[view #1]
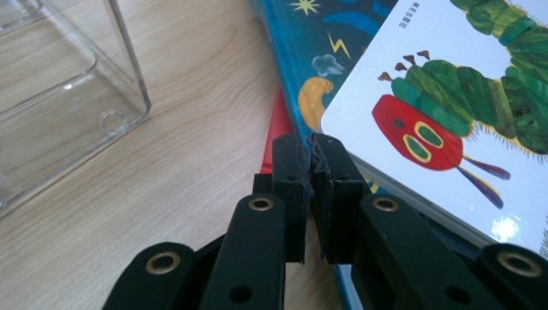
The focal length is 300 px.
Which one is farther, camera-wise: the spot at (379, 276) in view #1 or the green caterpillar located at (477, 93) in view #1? green caterpillar located at (477, 93) in view #1
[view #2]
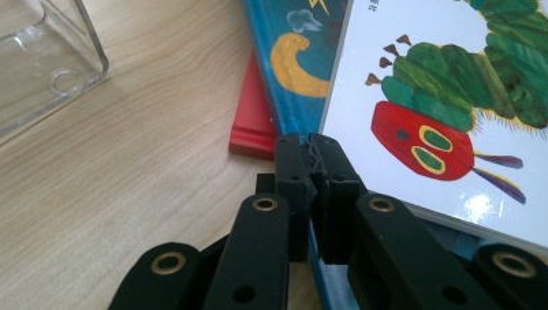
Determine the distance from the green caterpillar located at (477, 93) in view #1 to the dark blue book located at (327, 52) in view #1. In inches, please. 3.1
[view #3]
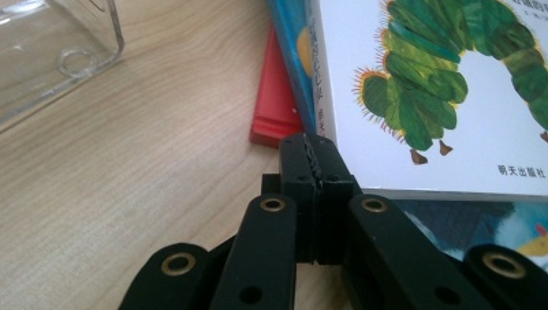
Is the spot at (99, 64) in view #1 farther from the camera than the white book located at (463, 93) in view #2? Yes.
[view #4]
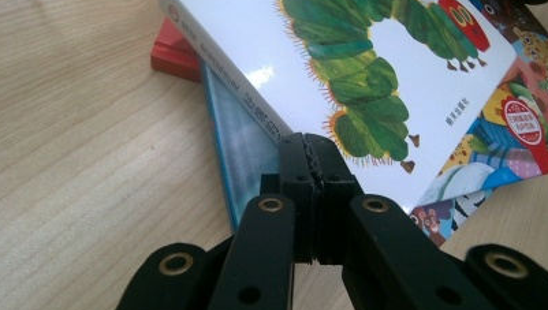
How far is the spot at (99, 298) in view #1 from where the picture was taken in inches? 4.8
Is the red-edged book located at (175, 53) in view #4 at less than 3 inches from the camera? No.
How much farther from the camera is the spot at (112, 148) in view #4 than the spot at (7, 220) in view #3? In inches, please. 0.9
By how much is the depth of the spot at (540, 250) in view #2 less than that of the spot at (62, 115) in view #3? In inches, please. 0.9
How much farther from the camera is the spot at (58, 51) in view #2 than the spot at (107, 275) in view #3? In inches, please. 1.5
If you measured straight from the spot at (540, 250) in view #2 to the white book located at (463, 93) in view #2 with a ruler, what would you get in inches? 2.4
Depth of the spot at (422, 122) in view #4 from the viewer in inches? 5.3
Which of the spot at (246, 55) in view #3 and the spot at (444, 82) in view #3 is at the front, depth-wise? spot at (444, 82) in view #3
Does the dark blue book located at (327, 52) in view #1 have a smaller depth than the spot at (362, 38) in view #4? No.
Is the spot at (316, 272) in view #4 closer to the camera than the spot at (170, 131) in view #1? Yes.
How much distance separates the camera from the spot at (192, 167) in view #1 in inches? 6.0
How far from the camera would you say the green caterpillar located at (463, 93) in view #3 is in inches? 5.1
